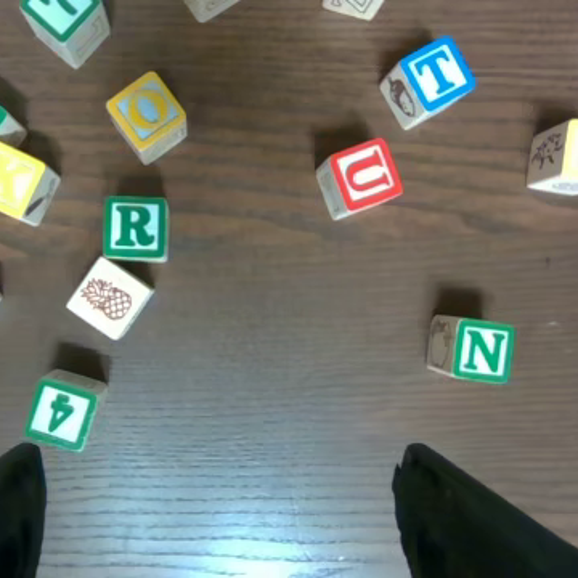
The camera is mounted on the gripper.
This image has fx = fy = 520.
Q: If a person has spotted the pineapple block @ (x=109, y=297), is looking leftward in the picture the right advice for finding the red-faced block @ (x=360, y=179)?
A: no
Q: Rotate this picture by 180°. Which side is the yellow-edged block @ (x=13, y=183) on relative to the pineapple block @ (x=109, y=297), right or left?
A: right
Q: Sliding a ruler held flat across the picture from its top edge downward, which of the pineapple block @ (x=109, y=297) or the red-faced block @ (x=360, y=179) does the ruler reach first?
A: the red-faced block
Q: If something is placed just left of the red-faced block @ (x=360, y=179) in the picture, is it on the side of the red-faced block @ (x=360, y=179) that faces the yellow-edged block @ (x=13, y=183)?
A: yes
